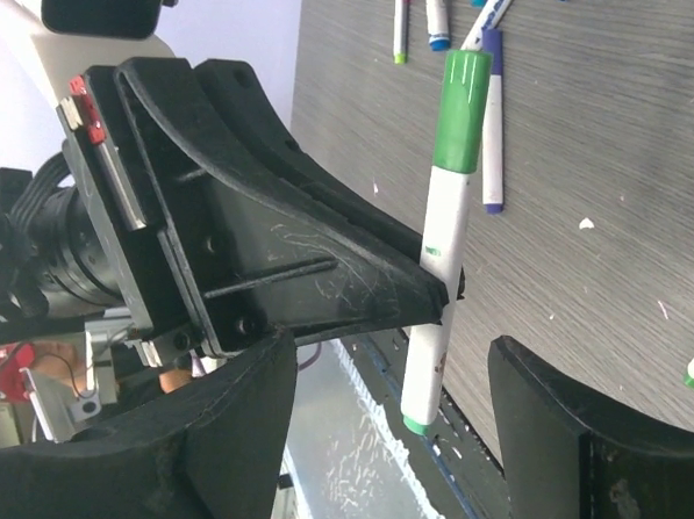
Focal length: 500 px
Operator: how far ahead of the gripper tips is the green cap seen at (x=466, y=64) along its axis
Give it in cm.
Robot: The green cap seen at (x=466, y=64) is 3.9 centimeters ahead.
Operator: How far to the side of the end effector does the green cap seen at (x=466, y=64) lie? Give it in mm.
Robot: Around 19 millimeters to the right.
